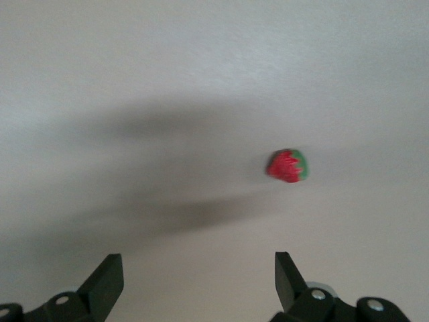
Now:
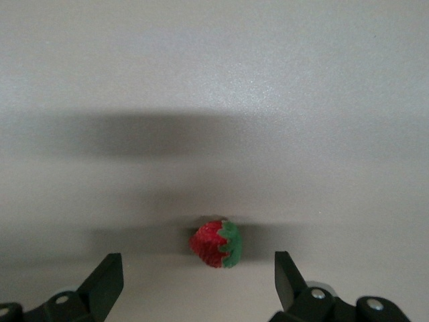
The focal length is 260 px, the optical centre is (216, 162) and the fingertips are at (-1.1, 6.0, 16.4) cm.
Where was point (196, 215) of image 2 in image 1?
[270, 152]
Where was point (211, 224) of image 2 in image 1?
[284, 153]
